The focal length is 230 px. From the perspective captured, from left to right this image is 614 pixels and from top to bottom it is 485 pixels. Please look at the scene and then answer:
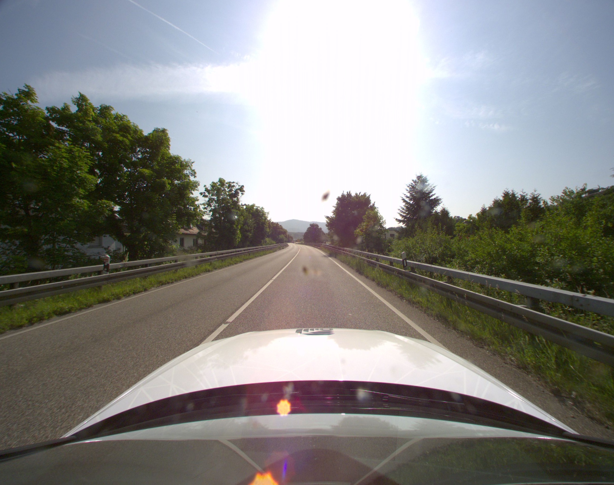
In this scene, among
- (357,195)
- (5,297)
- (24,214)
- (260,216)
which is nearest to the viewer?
(5,297)

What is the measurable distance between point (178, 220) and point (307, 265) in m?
8.08

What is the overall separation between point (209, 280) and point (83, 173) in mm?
5709

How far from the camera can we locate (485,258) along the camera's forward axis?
19.5 feet

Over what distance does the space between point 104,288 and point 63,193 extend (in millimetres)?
3446

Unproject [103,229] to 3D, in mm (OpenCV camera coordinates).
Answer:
(-10003, -569, 11042)

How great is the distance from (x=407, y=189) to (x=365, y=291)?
1662 inches

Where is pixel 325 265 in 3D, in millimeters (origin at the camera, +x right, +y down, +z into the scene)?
(945, 1579, 15201)

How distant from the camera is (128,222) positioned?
1127 centimetres

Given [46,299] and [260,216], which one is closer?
[46,299]

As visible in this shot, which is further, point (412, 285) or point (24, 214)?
point (24, 214)

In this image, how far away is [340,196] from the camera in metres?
30.4

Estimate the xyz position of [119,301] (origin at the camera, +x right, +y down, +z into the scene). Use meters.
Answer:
(-5.25, 1.63, 6.28)

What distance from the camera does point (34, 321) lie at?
465 centimetres

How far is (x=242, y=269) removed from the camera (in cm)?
1360

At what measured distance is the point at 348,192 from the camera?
97.8 feet

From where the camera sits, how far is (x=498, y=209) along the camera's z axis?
64.1 feet

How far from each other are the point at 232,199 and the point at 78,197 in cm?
1599

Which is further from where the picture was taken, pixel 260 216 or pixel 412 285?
pixel 260 216

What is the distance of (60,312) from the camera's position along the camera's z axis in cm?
522

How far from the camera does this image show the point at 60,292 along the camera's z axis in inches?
218

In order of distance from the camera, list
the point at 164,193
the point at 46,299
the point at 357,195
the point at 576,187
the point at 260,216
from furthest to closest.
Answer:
the point at 260,216 → the point at 357,195 → the point at 576,187 → the point at 164,193 → the point at 46,299

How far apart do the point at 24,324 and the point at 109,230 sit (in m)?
8.31
